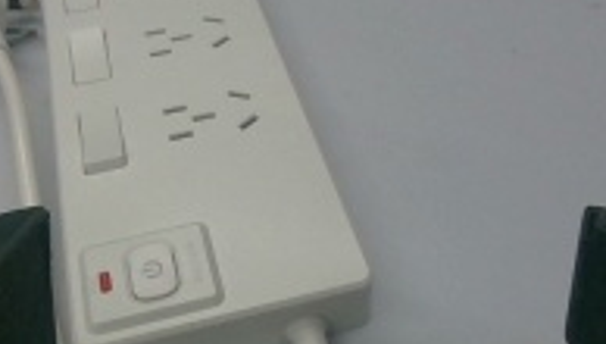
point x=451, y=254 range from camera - 22.9 cm.
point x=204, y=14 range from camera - 27.1 cm.
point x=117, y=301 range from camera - 18.6 cm.
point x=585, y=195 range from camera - 24.7 cm.
